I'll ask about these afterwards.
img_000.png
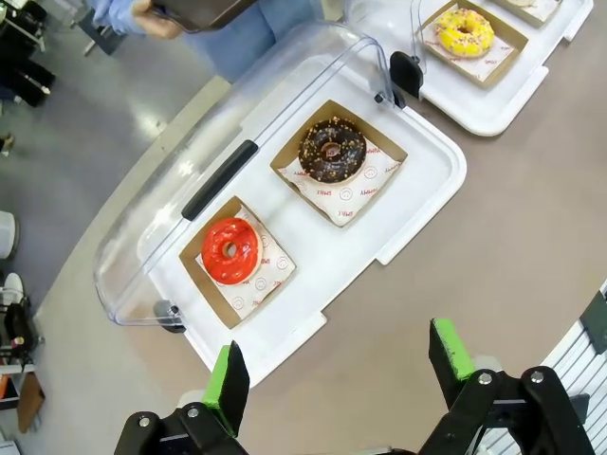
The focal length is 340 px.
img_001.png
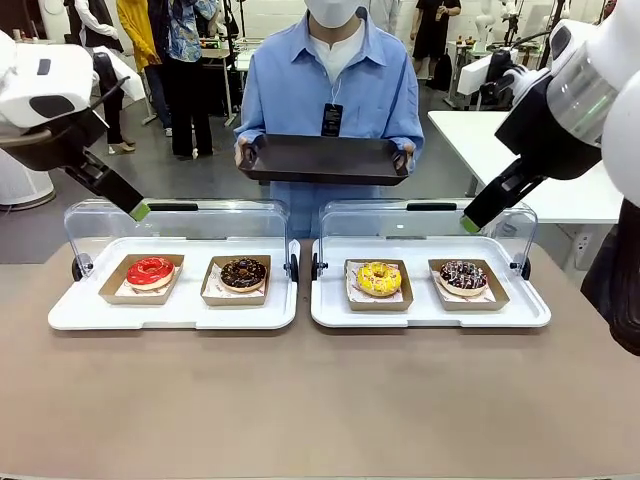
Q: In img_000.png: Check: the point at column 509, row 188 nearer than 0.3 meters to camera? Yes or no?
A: no
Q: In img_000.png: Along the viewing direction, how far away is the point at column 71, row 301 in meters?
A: Roughly 1.808 meters from the viewpoint.
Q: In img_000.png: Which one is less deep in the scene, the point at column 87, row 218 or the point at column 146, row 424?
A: Closer: the point at column 146, row 424
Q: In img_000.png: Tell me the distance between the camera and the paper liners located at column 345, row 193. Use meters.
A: The camera is 0.463 meters from the paper liners located at column 345, row 193.
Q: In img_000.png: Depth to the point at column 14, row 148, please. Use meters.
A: It's roughly 2.464 meters from the lens.
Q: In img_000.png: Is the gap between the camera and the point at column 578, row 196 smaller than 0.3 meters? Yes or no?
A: no
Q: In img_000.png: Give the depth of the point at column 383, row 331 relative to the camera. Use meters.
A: About 0.426 meters.
